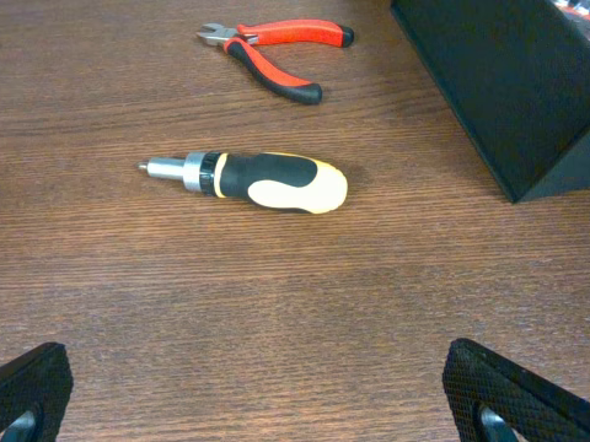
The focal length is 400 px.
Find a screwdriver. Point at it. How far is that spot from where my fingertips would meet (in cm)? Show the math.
Where the fingertips would meet: at (257, 362), depth ≈ 9.5 cm
Screwdriver: at (285, 182), depth ≈ 19.7 cm
Forward = object depth − fingertip depth = 19.7 − 9.5 = 10.2 cm
Right of the fingertips ≈ 1.3 cm
Down from the fingertips ≈ -5.3 cm
Straight-line distance = √(forward² + right² + down²) = √(10.2² + 1.3² + (-5.3)²) = 11.6 cm
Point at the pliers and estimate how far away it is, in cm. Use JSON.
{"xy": [288, 31], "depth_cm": 28.0}
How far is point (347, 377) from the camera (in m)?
0.180
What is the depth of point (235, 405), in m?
0.177
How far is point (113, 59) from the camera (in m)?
0.292
